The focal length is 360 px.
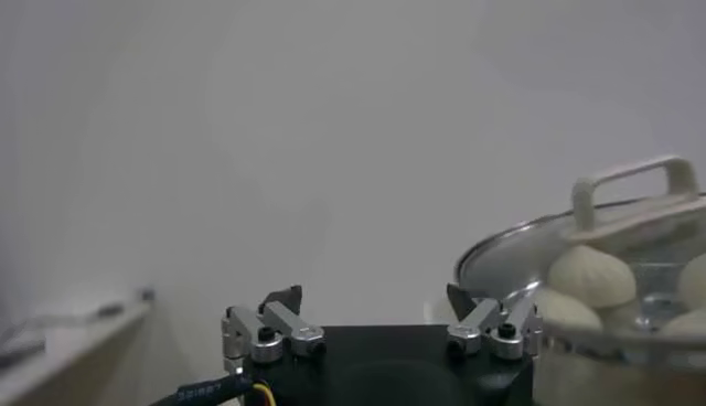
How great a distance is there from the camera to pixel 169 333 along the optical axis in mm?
646

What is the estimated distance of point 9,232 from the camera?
63.0 centimetres

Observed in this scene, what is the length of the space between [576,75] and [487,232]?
295 mm

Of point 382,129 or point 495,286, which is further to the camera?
point 382,129

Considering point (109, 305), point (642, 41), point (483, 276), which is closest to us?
point (483, 276)

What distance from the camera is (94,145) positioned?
614mm

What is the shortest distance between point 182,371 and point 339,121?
52.7 centimetres

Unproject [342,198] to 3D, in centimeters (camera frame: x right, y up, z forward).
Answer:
(-2.4, 1.4, 61.8)

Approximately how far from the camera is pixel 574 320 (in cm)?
26.7

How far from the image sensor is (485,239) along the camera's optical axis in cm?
39.5

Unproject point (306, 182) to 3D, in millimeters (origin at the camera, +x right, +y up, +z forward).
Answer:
(-85, 40, 616)

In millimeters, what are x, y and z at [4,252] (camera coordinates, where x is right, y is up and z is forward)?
(-620, -80, 634)

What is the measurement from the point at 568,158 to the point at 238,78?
567 millimetres

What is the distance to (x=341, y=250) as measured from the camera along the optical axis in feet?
2.061

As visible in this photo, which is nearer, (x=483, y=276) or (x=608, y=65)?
(x=483, y=276)

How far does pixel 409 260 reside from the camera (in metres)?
0.629

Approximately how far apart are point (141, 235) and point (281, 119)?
1.045 ft

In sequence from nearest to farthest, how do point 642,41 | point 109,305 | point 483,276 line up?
1. point 483,276
2. point 642,41
3. point 109,305

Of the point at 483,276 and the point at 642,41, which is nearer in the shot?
the point at 483,276

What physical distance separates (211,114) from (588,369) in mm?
605

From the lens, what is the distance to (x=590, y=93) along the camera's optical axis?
1.945 ft

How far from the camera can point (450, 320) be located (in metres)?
0.294

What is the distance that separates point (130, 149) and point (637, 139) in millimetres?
856
